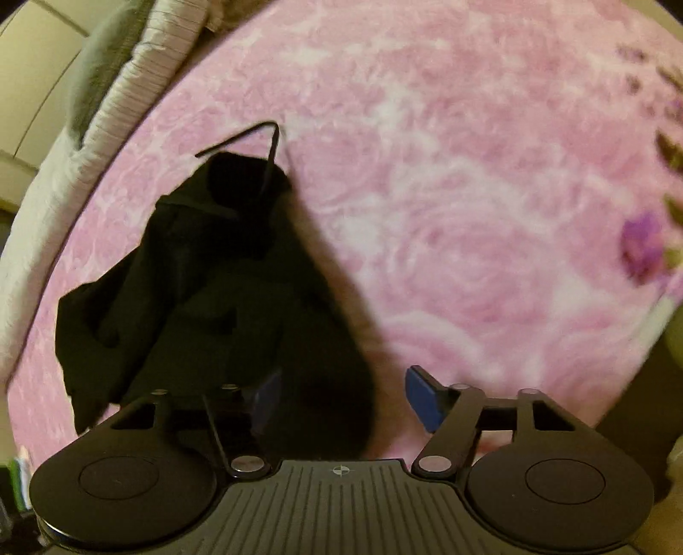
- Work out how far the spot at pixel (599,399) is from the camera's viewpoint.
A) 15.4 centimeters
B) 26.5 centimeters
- A
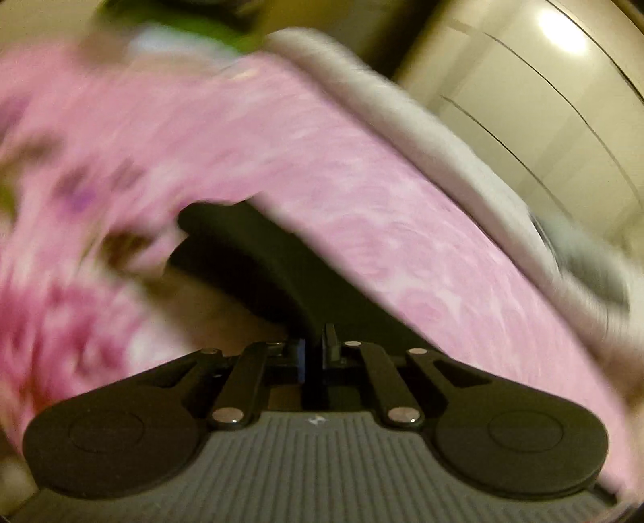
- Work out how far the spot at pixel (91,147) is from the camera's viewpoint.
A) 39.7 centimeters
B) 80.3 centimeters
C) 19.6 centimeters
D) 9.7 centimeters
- C
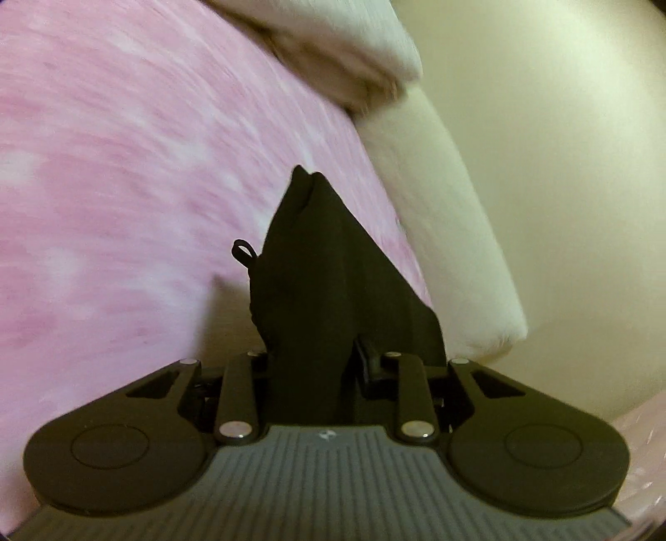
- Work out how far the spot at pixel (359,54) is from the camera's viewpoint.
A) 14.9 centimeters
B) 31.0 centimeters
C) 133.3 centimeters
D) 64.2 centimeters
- D
